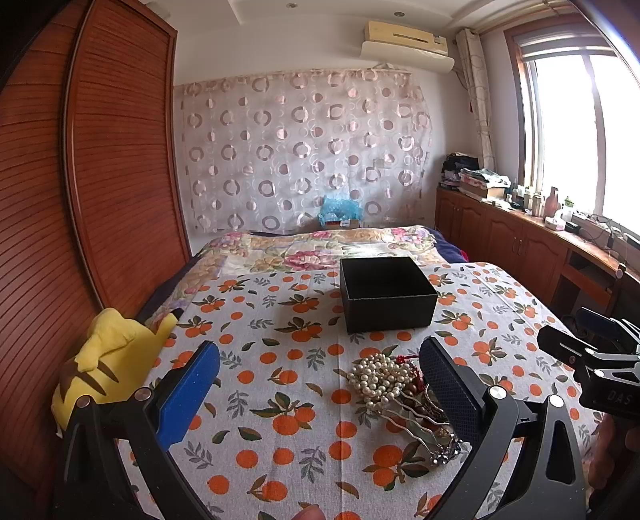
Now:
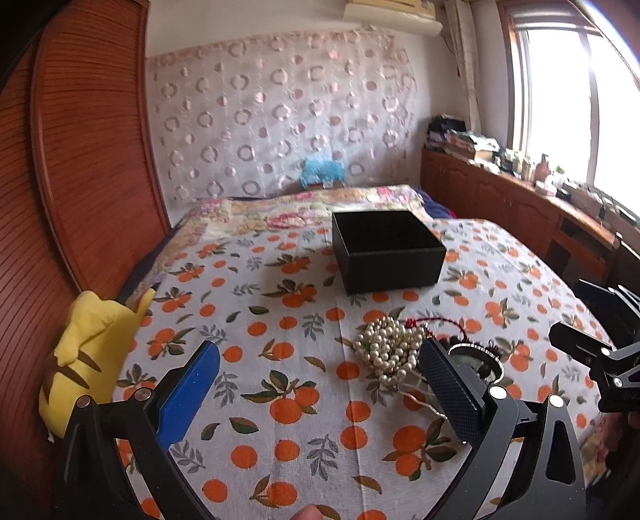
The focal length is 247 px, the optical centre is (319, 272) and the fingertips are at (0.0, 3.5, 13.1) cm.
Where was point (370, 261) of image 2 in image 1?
[368, 305]
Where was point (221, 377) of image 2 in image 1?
[234, 395]
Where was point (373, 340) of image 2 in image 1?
[364, 372]
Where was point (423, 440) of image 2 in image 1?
[400, 458]
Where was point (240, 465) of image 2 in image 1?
[243, 465]
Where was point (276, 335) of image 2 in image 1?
[283, 364]
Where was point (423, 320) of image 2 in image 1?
[411, 357]
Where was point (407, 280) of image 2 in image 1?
[402, 322]
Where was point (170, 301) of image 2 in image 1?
[192, 327]
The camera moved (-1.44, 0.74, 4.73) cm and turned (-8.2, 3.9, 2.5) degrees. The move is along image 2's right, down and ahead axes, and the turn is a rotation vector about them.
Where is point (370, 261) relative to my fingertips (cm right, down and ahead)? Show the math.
In image 1: (368, 305)
Lens distortion: small
Without the rotation = (368, 305) rotated by (8.2, -3.9, -2.5) degrees = (351, 268)
Shift in x = 351 − 370 = -19 px
Pixels from centre = 351 − 319 = 32 px
Depth = (focal length × move right − pixels from centre × move ahead) ÷ shift = (247 × (-1.44) − 32 × 4.73) ÷ (-19) = (-355.68 − 151.36) ÷ (-19) = -507.04 ÷ (-19) = 26.7 cm
Right of the camera = (x − centre x) × depth ÷ focal length = (370 − 319) × 26.7 ÷ 247 = 5.5 cm
Down from the camera = (y − centre y) × depth ÷ focal length = (261 − 272) × 26.7 ÷ 247 = -1.2 cm
From the fingertips = (right, down, depth) − fingertips = (5.5, -1.2, 26.7) − (0.0, 3.5, 13.1) = (5.5, -4.7, 13.6) cm
Would closing now pinch that exact spot? no
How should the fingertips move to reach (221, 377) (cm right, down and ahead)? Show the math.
In image 1: (234, 395)
Lens distortion: too large to triangulate
Estimated depth ≈ 20.5 cm
Right of the camera ≈ -9.3 cm
Down from the camera ≈ 10.0 cm
From the fingertips = (right, down, depth) − fingertips = (-9.3, 10.0, 20.5) − (0.0, 3.5, 13.1) = (-9.3, 6.5, 7.4) cm
Would closing now pinch that exact spot? no
